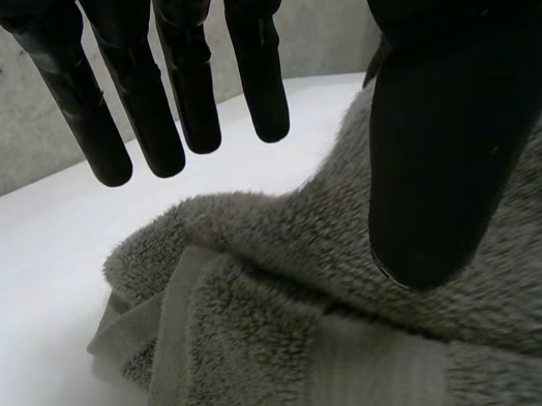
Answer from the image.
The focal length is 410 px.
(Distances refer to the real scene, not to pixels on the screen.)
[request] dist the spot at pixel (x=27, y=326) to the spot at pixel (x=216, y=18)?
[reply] 27.7in.
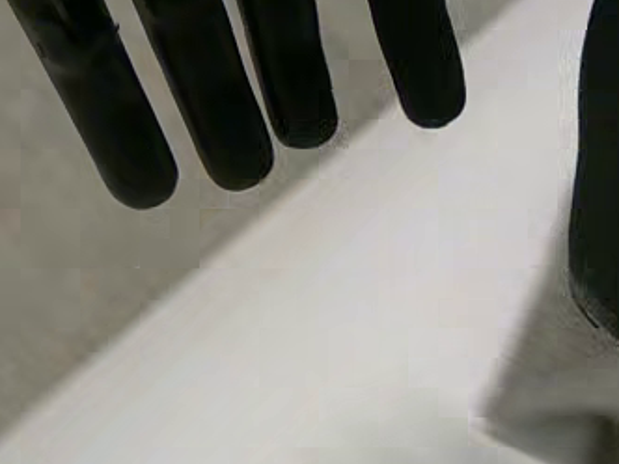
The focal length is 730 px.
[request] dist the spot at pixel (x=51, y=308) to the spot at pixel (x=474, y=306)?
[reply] 17.6in.
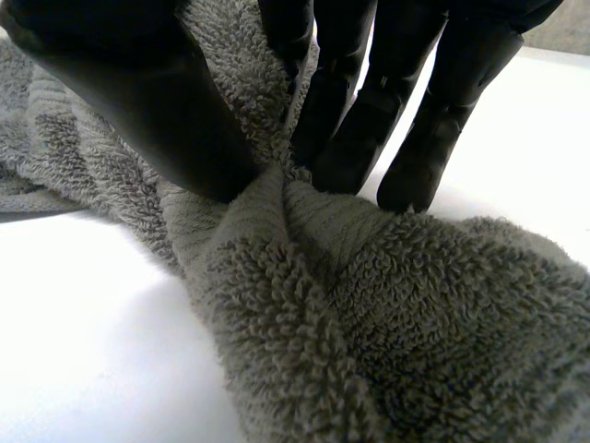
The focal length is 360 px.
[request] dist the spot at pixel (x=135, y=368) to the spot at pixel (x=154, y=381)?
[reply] 0.4in.
